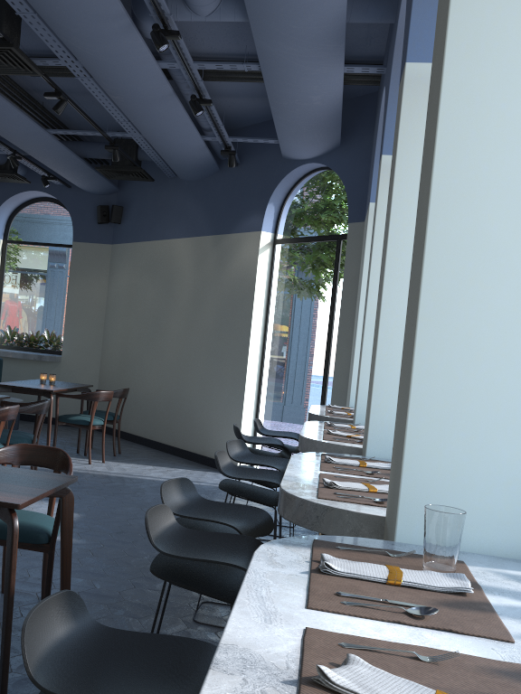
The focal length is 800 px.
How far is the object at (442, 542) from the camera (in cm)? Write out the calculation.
Opposite edges: (445, 505), (436, 571)
Actual size ≈ 13.4 cm
Apparent size = √((445 − 436)² + (571 − 505)²) = 67 px
Depth = focal length × actual size ÷ apparent size = 800 × 13.4 ÷ 67 = 160.0 cm
